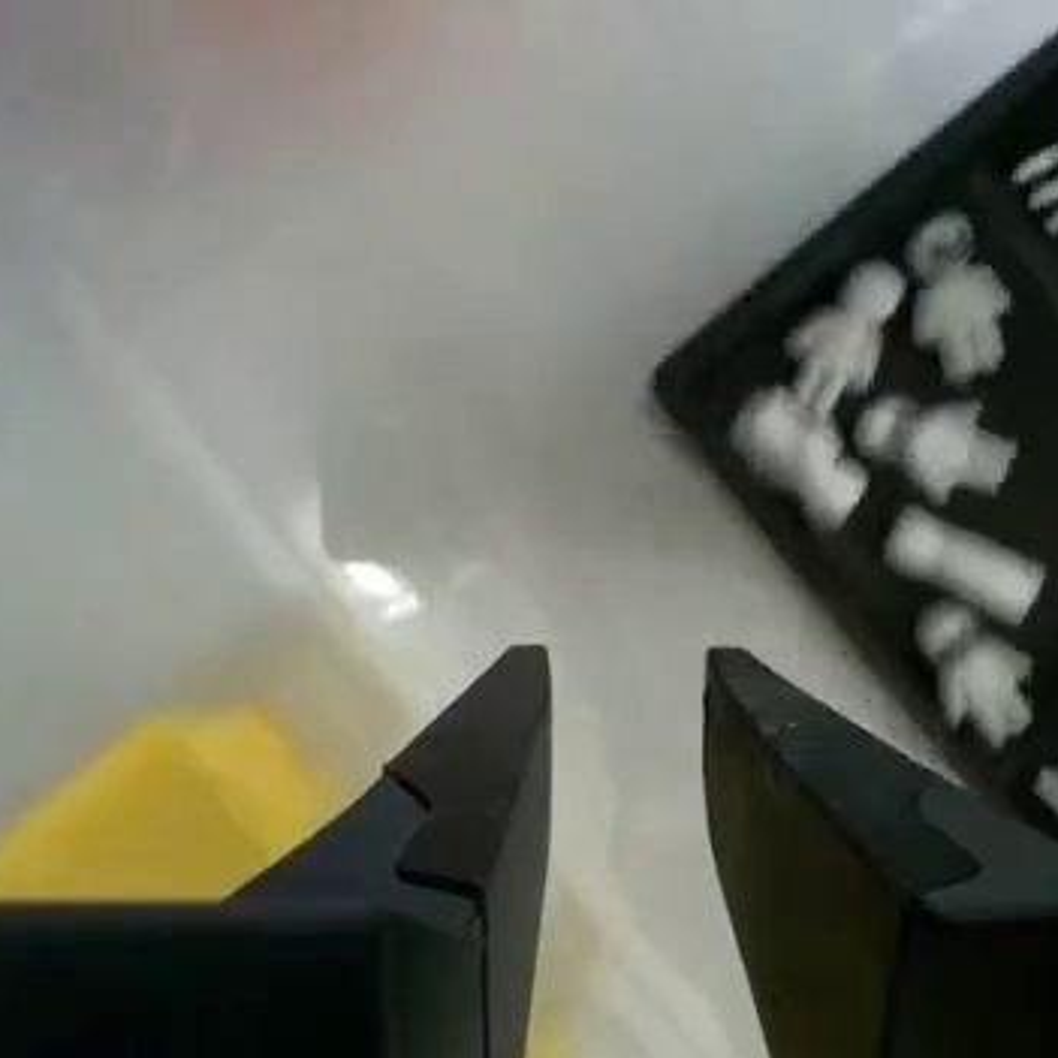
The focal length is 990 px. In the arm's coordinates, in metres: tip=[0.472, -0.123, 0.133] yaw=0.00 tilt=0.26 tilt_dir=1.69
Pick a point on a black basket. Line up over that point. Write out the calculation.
Black basket: pixel (1041, 453)
Going straight down, the gripper lands at: (613, 561)
Gap right in the picture: about 0.102 m
Gap up in the picture: about 0.026 m
Picture right, in the arm's axes = (cos(yaw), sin(yaw)) = (cos(0.00), sin(0.00)) = (1.000, 0.000)
Picture up, in the arm's axes = (-sin(yaw), cos(yaw)) = (0.000, 1.000)
Move = gap right * picture right + gap up * picture up = 0.102 * (1.000, 0.000) + 0.026 * (0.000, 1.000) = (0.102, 0.026) m
Goal = tip + move = (0.472, -0.123) + (0.102, 0.026) = (0.574, -0.097) m
Distance to move = sqrt(0.102^2 + 0.026^2) = 0.105 m
Lined up to begin with (within 0.02 m)? 0.105 >= 0.02, so no
